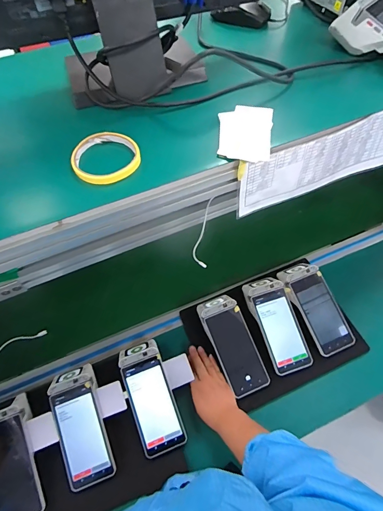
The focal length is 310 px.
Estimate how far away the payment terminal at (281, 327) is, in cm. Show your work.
Opposite edges: (259, 280), (296, 371)
Physical size ≈ 21.7 cm
Size in the image = √((296 - 259)² + (371 - 280)²) = 98 px
Depth = focal length × physical size / size in the image = 310 × 21.7 / 98 = 68.6 cm
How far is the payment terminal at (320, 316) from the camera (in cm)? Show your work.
Opposite edges: (293, 266), (339, 352)
Physical size ≈ 21.8 cm
Size in the image = √((339 - 293)² + (352 - 266)²) = 98 px
Depth = focal length × physical size / size in the image = 310 × 21.8 / 98 = 69.0 cm
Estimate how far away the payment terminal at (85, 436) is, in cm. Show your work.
Opposite edges: (68, 371), (95, 484)
Physical size ≈ 22.0 cm
Size in the image = √((95 - 68)² + (484 - 371)²) = 116 px
Depth = focal length × physical size / size in the image = 310 × 22.0 / 116 = 58.8 cm
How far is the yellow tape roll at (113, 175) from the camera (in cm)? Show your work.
Opposite edges: (70, 159), (141, 159)
Physical size ≈ 9.3 cm
Size in the image = 141 - 70 = 71 px
Depth = focal length × physical size / size in the image = 310 × 9.3 / 71 = 40.6 cm
